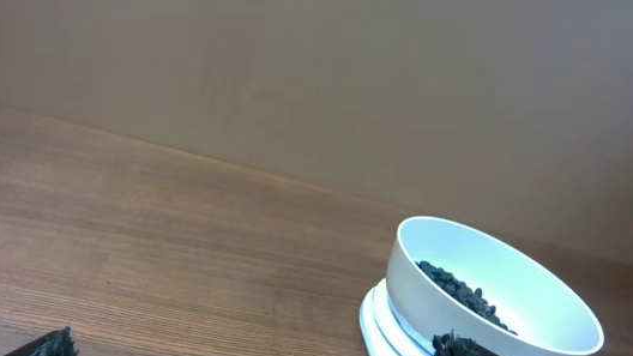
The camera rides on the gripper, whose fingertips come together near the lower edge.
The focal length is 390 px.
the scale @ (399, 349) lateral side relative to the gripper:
Right.
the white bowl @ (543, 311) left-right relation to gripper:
Right.
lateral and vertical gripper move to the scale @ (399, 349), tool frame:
11.0 cm right, 16.5 cm down.
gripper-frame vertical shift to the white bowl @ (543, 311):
16.0 cm down.
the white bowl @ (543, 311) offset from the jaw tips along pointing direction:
20.8 cm.
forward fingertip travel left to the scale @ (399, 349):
16.7 cm.
